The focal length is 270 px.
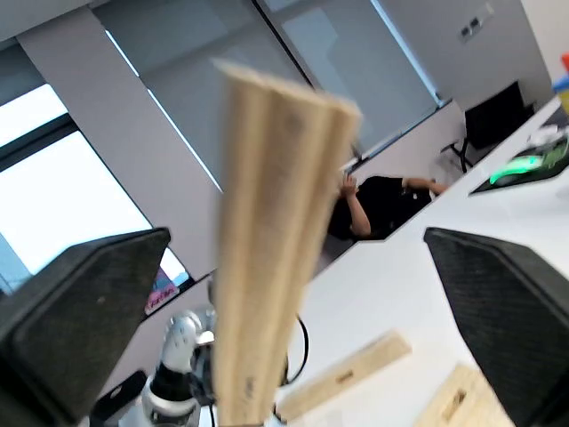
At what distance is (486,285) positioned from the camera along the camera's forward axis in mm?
66

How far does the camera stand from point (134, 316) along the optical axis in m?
0.074

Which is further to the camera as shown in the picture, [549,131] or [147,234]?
[549,131]

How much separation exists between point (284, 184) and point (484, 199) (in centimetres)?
81.2

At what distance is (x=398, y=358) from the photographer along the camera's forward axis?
1.332 ft

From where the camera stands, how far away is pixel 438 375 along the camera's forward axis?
34.2 cm

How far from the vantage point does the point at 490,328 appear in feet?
0.213

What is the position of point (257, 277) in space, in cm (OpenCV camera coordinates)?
(-1.3, 2.1, 11.5)

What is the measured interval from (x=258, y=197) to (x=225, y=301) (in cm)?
5.3

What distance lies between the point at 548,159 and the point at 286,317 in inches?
34.18

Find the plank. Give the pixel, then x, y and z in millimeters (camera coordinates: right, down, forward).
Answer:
(275,267), at (-5, 17, 113)

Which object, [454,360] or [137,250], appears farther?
[454,360]

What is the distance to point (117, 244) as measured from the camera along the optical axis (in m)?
0.069

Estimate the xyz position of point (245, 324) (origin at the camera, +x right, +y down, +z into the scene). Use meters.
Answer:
(-0.020, 0.047, 0.130)

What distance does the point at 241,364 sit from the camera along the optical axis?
0.147 metres

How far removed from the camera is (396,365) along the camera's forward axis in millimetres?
399

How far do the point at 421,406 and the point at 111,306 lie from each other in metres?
0.375

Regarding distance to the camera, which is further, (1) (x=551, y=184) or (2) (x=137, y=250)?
(1) (x=551, y=184)
